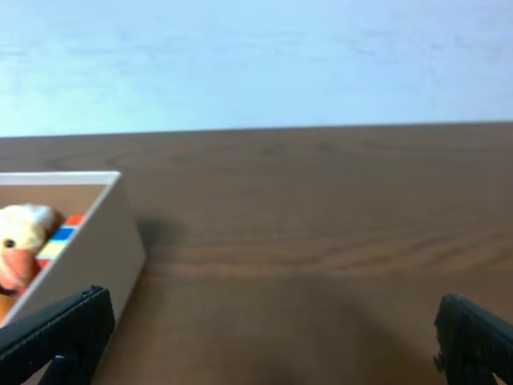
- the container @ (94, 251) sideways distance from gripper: 13.0 centimeters left.
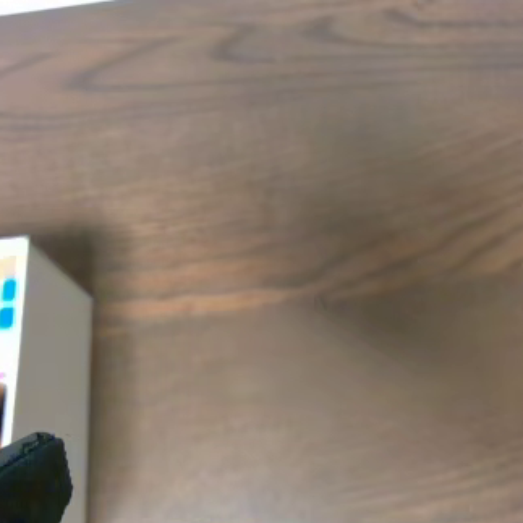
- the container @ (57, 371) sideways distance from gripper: 15.7 centimeters left.
